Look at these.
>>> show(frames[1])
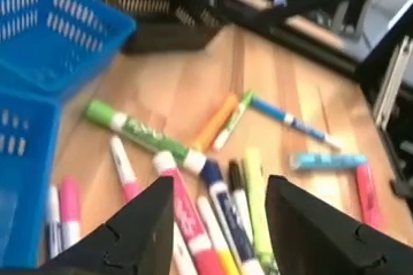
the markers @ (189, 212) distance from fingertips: 200mm
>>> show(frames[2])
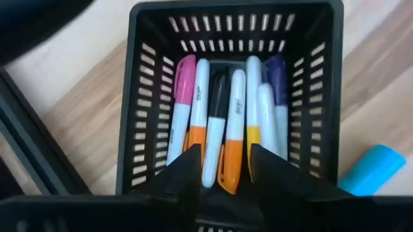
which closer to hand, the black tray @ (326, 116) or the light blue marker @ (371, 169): the black tray
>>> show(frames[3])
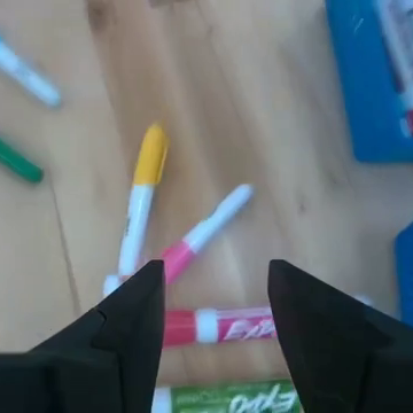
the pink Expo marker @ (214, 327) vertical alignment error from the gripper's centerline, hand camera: down by 64mm
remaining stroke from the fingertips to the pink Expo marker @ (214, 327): 57mm
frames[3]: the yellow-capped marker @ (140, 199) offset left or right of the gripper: left by 34mm
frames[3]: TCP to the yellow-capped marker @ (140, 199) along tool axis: 99mm
